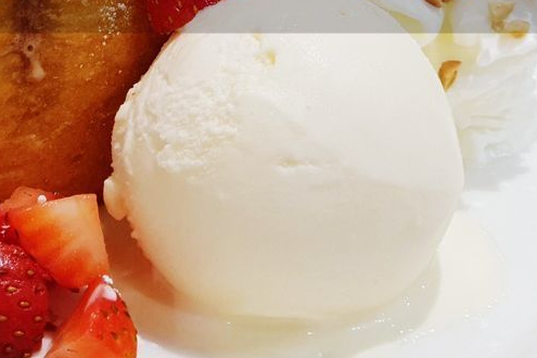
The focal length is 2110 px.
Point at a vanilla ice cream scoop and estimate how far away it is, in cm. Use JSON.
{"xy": [289, 157], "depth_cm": 31.3}
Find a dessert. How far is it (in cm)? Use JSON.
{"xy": [82, 21], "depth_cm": 34.0}
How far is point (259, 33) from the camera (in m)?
0.322
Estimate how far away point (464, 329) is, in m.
0.317
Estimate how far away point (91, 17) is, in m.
0.340
